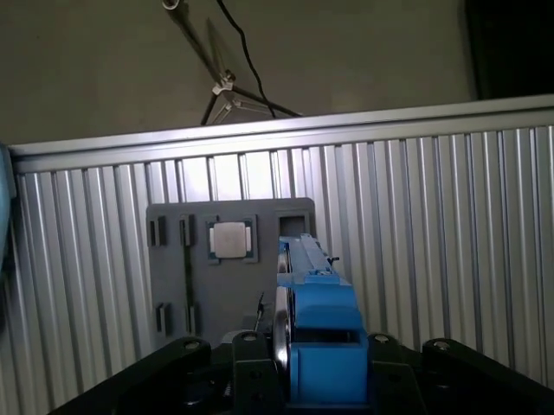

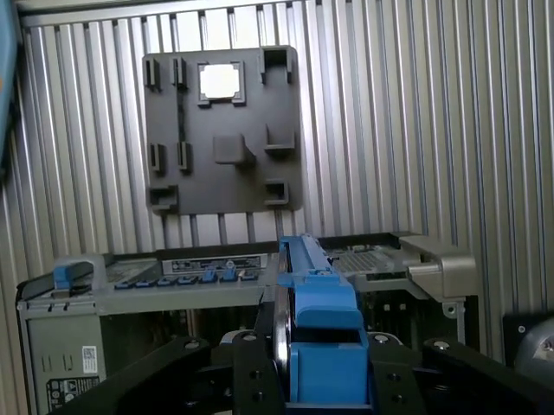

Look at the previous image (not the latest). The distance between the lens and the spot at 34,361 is 429 mm.
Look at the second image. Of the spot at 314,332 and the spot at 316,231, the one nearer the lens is the spot at 314,332.
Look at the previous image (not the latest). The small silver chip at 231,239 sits 404 mm from the camera.
